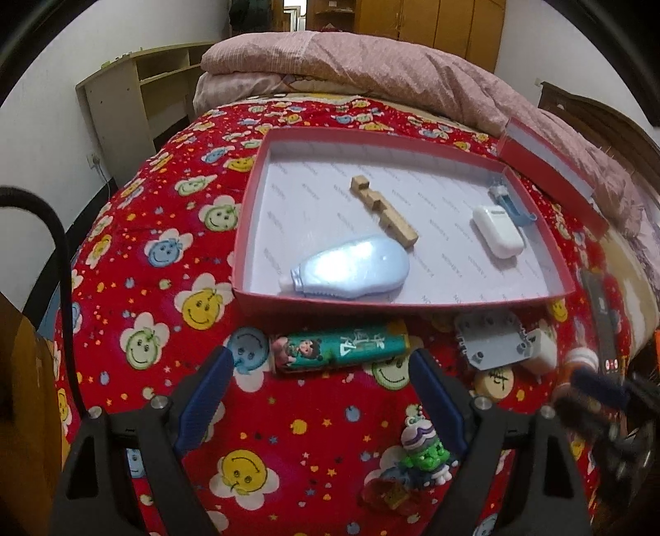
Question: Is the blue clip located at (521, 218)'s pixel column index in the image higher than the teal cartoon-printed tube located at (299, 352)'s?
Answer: yes

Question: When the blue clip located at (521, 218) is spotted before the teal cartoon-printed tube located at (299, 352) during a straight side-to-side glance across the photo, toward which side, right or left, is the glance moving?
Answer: left

